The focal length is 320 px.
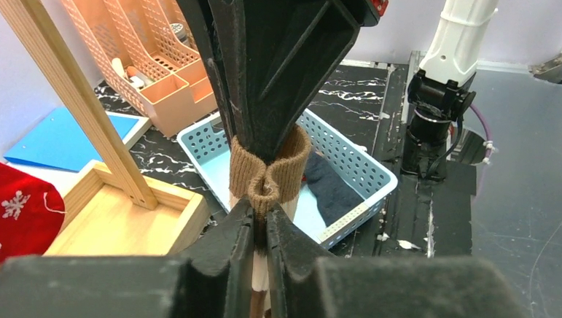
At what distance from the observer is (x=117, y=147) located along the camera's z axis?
15.87 inches

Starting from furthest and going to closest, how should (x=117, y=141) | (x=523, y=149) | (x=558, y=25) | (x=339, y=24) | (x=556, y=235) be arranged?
(x=558, y=25) > (x=523, y=149) > (x=556, y=235) > (x=117, y=141) > (x=339, y=24)

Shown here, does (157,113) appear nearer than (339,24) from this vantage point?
No

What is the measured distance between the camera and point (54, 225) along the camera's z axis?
9.98 inches

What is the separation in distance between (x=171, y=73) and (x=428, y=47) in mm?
595

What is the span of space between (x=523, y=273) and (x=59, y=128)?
856 millimetres

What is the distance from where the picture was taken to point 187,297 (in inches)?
1.47

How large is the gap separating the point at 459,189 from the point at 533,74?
1.284 ft

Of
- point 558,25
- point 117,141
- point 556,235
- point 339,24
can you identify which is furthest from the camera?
point 558,25

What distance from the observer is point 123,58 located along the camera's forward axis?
0.785m

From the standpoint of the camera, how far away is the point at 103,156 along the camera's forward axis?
42.9 cm

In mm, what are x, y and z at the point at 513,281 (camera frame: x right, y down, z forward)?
(300, 159, 416)

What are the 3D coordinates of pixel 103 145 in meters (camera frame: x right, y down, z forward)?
(-0.234, -0.018, 0.402)

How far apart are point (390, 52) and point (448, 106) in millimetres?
366

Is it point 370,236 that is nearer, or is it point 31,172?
point 370,236

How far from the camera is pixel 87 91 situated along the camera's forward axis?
34.1 centimetres

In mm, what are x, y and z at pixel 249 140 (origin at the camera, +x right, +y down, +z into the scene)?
(-14, -8, 136)

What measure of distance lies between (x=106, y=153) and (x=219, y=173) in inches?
7.76

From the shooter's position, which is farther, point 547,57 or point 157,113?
point 547,57

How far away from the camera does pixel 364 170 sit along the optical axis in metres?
0.481

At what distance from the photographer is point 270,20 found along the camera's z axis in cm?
12.3

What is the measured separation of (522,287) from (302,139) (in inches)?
17.01

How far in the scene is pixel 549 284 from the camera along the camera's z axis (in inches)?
16.26
